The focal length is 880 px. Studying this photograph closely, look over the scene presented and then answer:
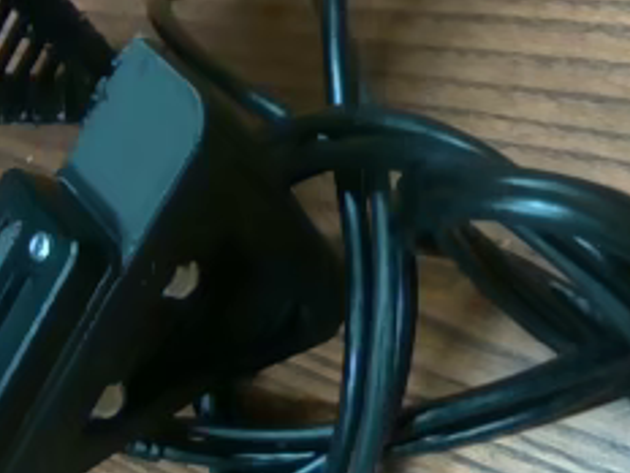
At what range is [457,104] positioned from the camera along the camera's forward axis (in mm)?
201

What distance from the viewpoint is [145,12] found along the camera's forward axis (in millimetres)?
256

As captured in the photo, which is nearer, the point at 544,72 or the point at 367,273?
the point at 367,273

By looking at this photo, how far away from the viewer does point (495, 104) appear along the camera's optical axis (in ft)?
0.65

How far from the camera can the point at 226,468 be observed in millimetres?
181

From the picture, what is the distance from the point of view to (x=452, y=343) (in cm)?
18.0

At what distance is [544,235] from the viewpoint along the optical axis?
0.12 m

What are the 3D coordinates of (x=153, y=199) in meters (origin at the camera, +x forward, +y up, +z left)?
(0.119, 0.004, 0.019)

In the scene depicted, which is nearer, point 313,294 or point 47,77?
point 313,294

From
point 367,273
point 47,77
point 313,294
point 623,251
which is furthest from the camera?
point 47,77

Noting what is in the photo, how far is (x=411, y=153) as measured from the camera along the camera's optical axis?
0.14 m

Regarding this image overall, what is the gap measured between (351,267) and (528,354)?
49 mm

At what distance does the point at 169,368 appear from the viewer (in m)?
0.15

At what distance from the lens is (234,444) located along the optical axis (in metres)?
0.18

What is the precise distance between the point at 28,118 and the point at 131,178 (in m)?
0.12

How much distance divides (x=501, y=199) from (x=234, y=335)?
0.190 feet

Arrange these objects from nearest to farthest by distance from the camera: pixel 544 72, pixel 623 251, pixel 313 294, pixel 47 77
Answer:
1. pixel 623 251
2. pixel 313 294
3. pixel 544 72
4. pixel 47 77

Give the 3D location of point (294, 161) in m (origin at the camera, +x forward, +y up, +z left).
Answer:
(0.144, 0.012, 0.002)

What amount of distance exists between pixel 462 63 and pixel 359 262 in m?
0.08

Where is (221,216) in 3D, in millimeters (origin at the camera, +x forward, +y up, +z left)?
(129, 3, 12)

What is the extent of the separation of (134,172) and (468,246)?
55mm

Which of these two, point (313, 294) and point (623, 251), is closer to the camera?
point (623, 251)

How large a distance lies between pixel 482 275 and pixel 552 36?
2.89 inches
